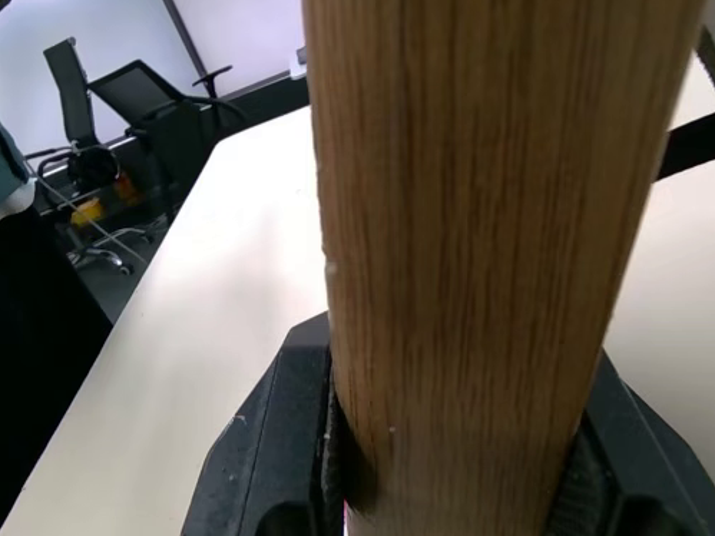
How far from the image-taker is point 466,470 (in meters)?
0.064

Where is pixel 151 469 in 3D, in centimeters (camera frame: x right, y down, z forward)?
(-8.0, 7.8, 22.0)

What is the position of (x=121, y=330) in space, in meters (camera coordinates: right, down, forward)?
(-0.145, 0.038, 0.351)

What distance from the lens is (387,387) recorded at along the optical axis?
5.9cm

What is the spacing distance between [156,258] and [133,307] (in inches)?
3.45

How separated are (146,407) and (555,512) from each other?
0.228 meters

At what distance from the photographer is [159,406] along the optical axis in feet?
0.839

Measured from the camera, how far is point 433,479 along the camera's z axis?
0.066 metres

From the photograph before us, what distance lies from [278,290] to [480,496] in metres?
0.241

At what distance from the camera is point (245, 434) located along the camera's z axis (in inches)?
2.47

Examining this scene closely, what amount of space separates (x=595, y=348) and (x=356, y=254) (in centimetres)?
2.6

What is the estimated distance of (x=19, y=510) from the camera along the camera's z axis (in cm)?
23.7

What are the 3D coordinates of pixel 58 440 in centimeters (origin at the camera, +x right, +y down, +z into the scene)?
(-14.4, 8.3, 27.2)

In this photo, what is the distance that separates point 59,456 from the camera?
0.257 m

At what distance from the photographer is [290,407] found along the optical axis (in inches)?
2.55

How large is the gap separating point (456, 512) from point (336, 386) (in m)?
0.022

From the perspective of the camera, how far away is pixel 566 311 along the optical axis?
5.4cm

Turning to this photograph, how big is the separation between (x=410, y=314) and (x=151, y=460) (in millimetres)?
204
